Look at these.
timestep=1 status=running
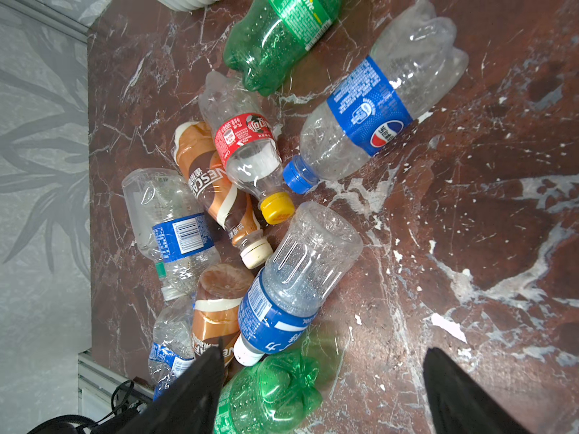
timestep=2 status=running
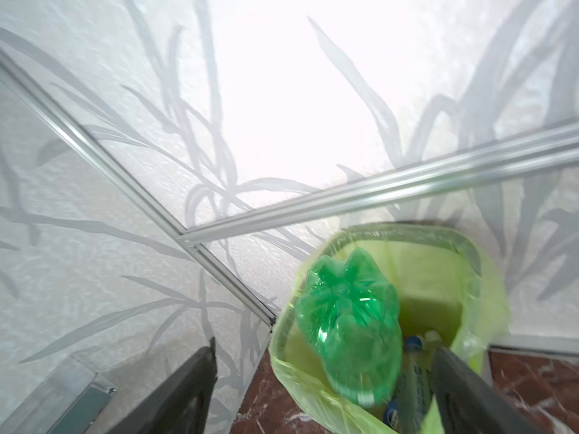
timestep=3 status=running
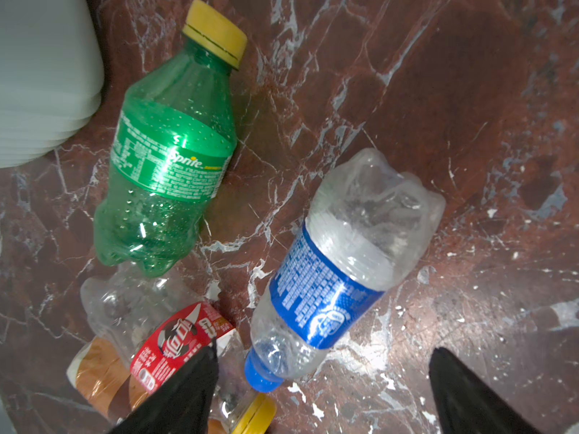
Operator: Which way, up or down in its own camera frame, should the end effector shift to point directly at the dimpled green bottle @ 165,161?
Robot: up
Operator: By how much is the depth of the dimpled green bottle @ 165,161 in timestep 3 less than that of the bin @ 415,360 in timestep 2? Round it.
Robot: 27 cm
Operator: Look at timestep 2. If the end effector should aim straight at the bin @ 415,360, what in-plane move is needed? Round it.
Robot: 16 cm right and 29 cm down
